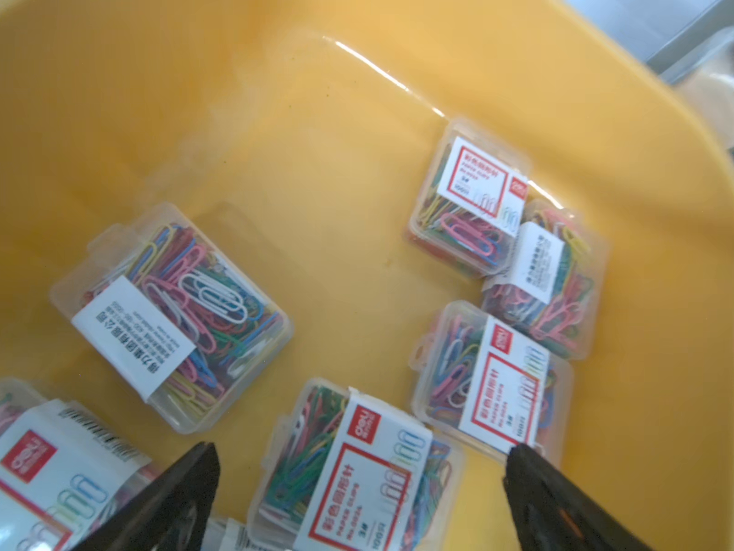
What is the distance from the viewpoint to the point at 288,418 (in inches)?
5.01

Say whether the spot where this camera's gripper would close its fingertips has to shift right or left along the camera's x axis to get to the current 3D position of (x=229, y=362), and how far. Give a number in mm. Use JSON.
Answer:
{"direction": "left", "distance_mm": 49}

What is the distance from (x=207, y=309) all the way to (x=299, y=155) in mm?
86

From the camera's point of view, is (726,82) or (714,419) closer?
(714,419)

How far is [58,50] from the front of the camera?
0.087 meters

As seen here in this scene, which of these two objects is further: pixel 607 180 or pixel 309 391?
pixel 607 180

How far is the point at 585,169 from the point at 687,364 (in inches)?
3.95

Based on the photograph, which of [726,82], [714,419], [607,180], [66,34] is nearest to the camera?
[66,34]

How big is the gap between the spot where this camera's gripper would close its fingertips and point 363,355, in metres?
0.053

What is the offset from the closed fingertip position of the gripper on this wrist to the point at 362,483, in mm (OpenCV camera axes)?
(0, 18, 14)

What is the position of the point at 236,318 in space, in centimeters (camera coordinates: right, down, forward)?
(-4.9, 1.5, 11.6)

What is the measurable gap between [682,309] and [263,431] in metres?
0.186

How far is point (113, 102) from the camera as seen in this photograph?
0.351 ft

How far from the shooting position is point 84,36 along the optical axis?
91mm

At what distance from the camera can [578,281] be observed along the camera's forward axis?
0.163 m

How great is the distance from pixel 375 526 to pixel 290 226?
12.0cm

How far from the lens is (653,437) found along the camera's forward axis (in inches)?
4.70

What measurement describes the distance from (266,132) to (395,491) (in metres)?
0.162

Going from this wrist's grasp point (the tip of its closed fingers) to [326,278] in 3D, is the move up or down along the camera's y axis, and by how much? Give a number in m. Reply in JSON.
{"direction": "up", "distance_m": 0.050}

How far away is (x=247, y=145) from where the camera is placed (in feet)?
0.511

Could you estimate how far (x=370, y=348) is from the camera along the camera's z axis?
147mm

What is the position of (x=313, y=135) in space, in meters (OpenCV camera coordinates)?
(-0.029, -0.069, 0.163)

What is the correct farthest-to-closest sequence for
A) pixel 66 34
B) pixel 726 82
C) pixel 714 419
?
pixel 726 82 → pixel 714 419 → pixel 66 34

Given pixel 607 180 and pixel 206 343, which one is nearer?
pixel 206 343

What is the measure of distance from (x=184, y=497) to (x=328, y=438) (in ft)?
0.151

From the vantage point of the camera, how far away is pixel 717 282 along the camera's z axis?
0.426ft

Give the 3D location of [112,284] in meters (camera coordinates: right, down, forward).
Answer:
(-0.089, 0.003, 0.106)
